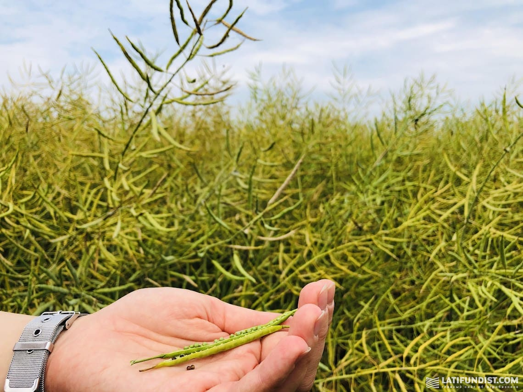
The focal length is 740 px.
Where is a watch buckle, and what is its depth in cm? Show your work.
Pixel: (65, 312)
Edges: (43, 312), (77, 317)
Size in pixels = sqrt((77 - 43)^2 + (317 - 312)^2) = 34 px
True size: about 1.9 cm
Distance from the camera = focal length * true size / size in pixels = 740 * 1.9 / 34 = 41.4 cm
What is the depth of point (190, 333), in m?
0.400
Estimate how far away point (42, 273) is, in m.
0.444
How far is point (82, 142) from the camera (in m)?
0.533
